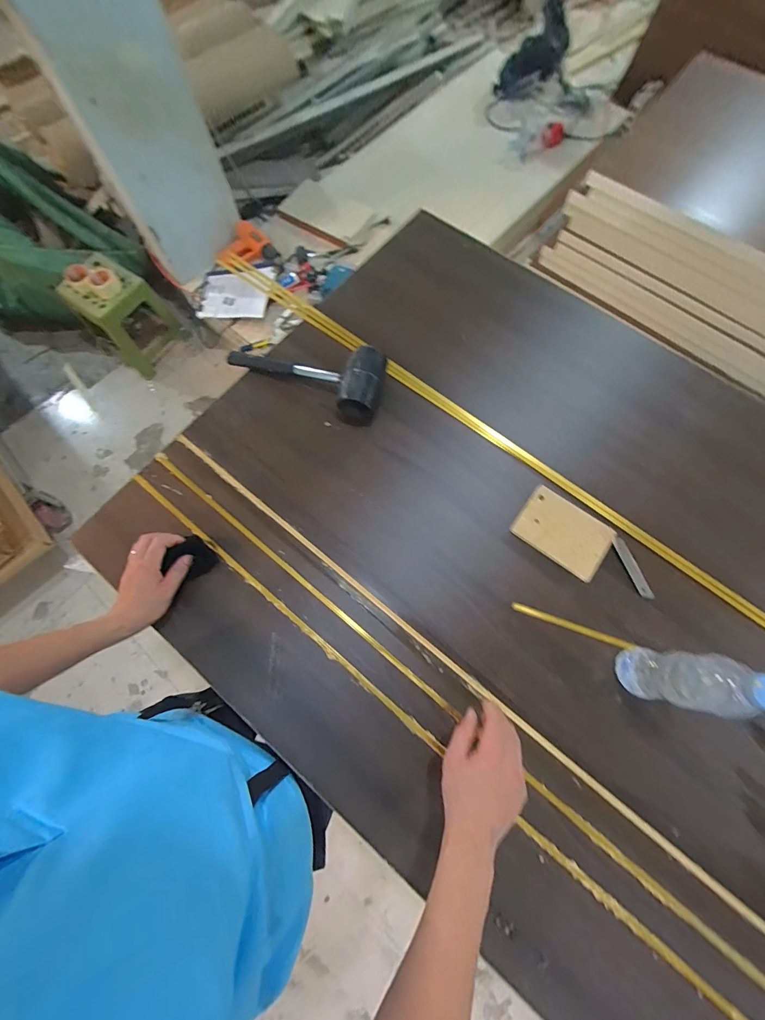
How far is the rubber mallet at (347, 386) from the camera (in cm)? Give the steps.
Opposite edges: (229, 352), (371, 422)
Actual size: about 28.7 cm
Size in the image = sqrt((371 - 229)^2 + (422 - 352)^2) = 158 px
Focal length: about 380 px
Distance = focal length * actual size / size in the image = 380 * 28.7 / 158 = 69.0 cm
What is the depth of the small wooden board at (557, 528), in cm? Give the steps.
Opposite edges: (524, 506), (604, 559)
Actual size: about 15.6 cm
Size in the image = sqrt((604 - 524)^2 + (559 - 506)^2) = 96 px
Distance = focal length * actual size / size in the image = 380 * 15.6 / 96 = 61.8 cm
